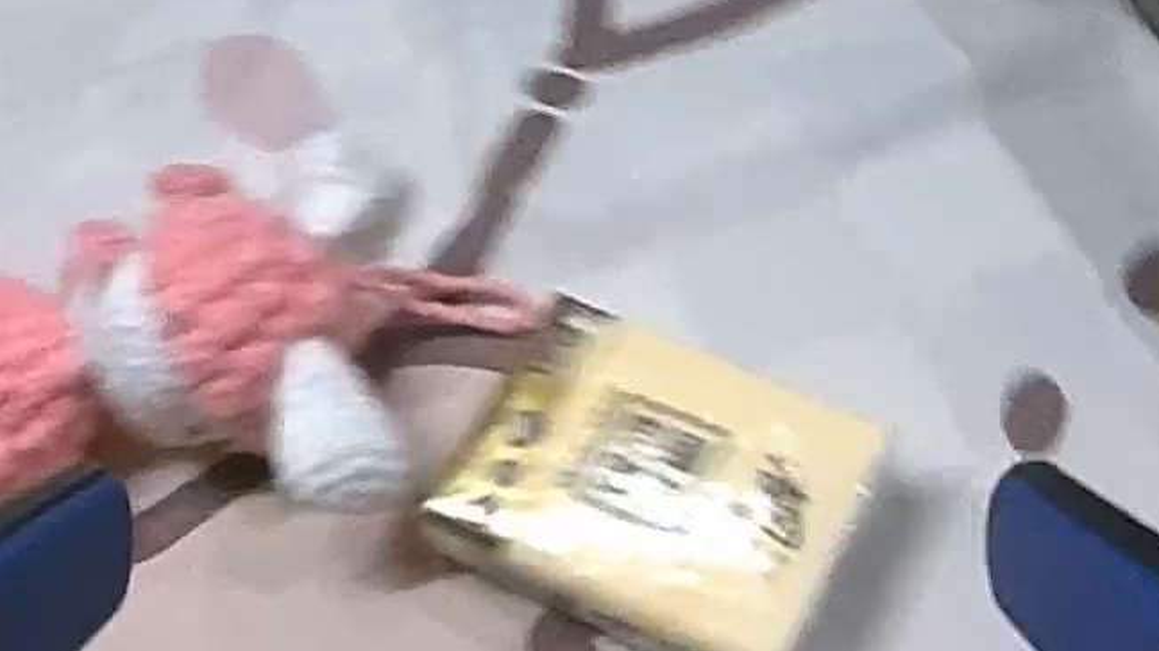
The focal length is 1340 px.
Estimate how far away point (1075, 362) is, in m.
0.263
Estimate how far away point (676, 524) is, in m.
0.231
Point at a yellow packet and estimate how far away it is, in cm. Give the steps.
Location: (660, 517)
Endpoints: (591, 625), (717, 358)
Apparent size = √((717 − 591)² + (625 − 358)²) = 295 px
Real size ≈ 5.5 cm
Depth = focal length × real size / apparent size = 1340 × 5.5 / 295 = 25.0 cm
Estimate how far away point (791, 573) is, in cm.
22.2
